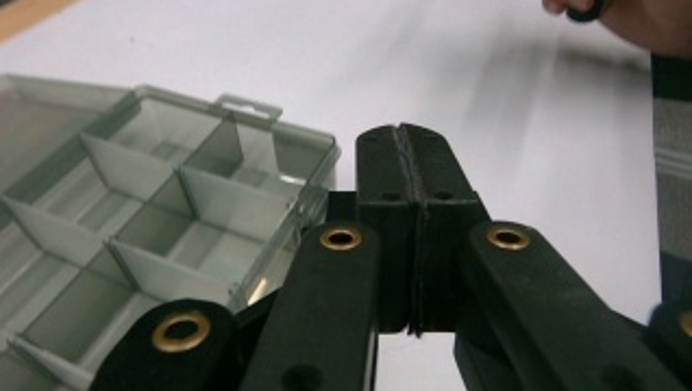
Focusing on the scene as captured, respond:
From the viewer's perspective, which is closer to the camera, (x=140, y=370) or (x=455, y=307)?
(x=140, y=370)

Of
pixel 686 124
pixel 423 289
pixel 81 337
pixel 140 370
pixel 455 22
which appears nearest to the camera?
pixel 140 370

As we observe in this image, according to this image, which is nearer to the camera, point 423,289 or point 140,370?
point 140,370

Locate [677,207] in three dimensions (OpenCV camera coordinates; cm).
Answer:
(81.2, 2.9, 111.8)

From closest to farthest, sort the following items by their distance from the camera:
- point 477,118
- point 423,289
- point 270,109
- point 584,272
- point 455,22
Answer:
point 423,289
point 584,272
point 270,109
point 477,118
point 455,22

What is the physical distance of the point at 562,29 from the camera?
1.337ft

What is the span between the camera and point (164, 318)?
6.4cm

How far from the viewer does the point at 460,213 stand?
0.274 feet

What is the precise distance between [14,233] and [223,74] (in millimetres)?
182

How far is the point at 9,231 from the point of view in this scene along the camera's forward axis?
0.235 m

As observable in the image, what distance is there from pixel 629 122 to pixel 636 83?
0.178 feet

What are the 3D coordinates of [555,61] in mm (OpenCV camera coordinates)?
(170, -108, 371)

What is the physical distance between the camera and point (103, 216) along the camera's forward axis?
0.885 ft

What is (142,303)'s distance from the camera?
231 millimetres

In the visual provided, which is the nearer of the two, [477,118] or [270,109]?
[270,109]

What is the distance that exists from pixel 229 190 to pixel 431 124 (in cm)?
15.2

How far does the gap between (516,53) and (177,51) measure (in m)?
0.279

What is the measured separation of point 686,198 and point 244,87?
1.215 metres

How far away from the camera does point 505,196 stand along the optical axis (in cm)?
27.4

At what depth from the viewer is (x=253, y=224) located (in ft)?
0.803

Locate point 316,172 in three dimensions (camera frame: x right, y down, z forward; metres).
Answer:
(-0.014, -0.011, 0.232)

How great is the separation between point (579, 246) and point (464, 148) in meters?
0.093

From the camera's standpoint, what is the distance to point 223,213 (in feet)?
0.816
